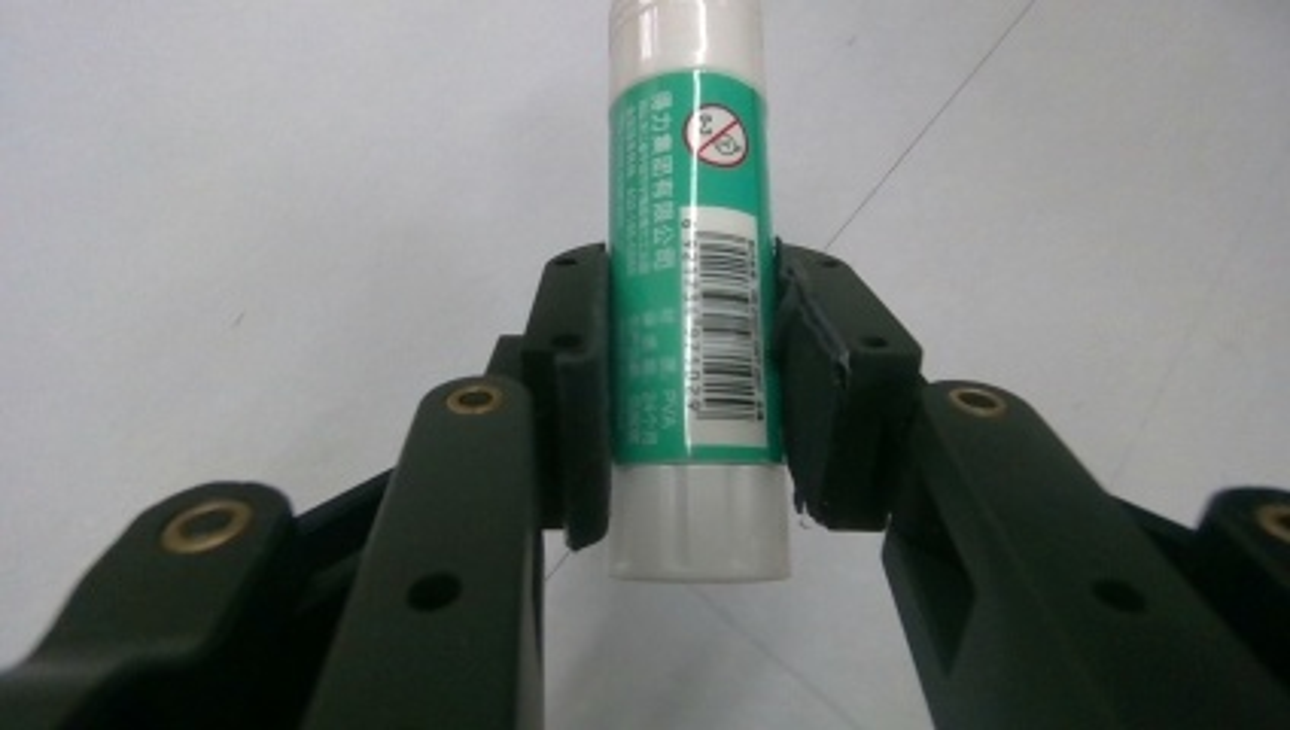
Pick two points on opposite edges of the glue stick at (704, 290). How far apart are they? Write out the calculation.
Physical size ~ 2.3 cm
Endpoints: (613, 290), (771, 290)
Size in the image = 771 - 613 = 158 px
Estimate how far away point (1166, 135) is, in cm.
20.6
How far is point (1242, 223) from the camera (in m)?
0.194
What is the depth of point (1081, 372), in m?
0.172
